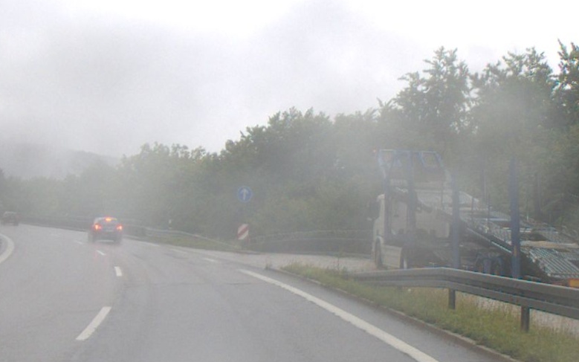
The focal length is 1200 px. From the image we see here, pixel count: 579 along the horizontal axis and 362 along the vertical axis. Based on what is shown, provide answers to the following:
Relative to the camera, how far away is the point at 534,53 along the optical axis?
68.2m

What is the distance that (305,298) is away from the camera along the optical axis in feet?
78.9

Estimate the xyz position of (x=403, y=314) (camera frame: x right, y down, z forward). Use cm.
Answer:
(187, 209, 1968)

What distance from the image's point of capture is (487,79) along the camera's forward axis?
248ft

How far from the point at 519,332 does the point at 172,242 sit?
5705cm

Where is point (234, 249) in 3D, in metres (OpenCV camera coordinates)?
(-2.73, 3.25, 59.65)

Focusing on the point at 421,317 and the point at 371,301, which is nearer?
the point at 421,317

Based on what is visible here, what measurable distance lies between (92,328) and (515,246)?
14233mm

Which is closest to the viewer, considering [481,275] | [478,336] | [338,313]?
[478,336]

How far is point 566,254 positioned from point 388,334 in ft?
36.7

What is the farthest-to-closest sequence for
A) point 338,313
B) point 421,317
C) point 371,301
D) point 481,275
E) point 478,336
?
point 481,275 → point 371,301 → point 338,313 → point 421,317 → point 478,336

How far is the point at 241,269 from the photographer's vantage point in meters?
59.4

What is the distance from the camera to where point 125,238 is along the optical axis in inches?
2799

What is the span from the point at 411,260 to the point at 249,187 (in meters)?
21.2

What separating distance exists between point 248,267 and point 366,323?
4103 centimetres

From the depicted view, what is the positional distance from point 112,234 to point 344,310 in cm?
5120

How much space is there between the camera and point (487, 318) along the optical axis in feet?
54.5

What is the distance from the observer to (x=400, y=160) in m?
44.2

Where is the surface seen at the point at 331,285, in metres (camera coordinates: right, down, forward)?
(0.98, 2.30, 27.71)

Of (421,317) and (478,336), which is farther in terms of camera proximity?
(421,317)

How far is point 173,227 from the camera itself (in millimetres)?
74957

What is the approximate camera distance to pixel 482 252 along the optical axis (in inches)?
1506
